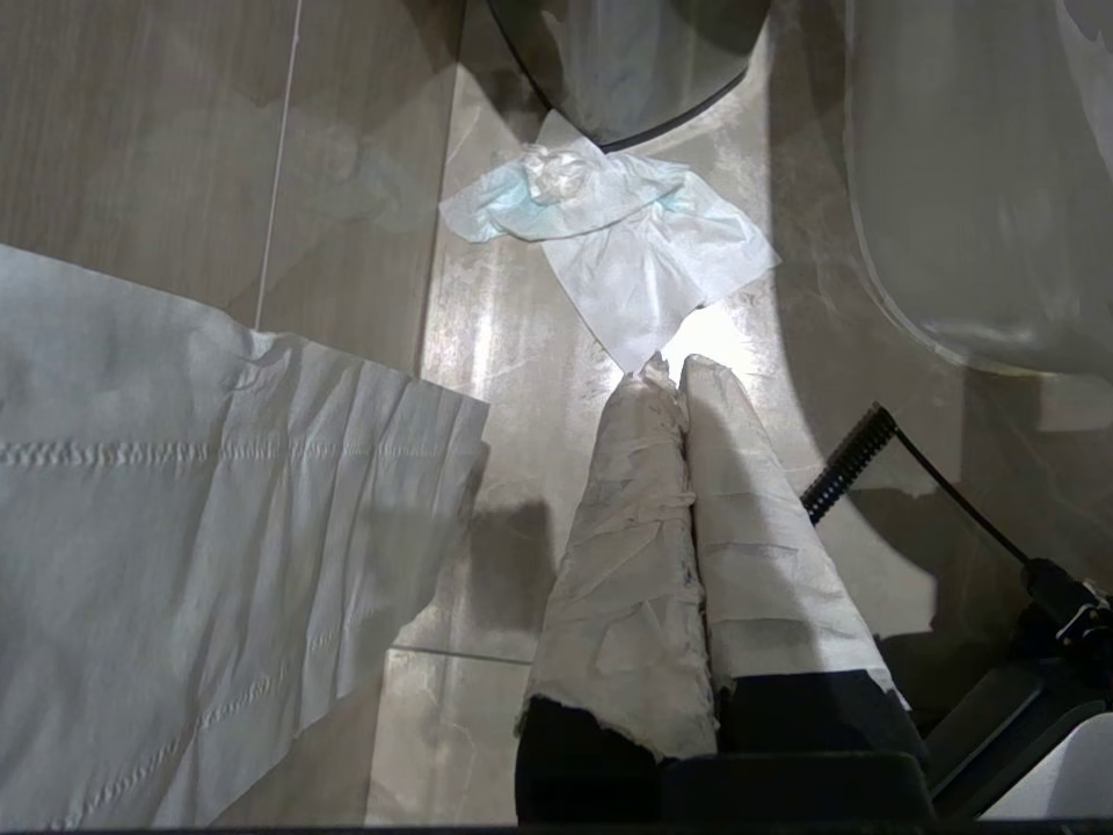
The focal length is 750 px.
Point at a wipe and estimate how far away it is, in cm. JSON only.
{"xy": [650, 245], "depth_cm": 62.7}
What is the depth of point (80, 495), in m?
0.101
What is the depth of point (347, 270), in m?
0.457
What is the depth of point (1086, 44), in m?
0.279
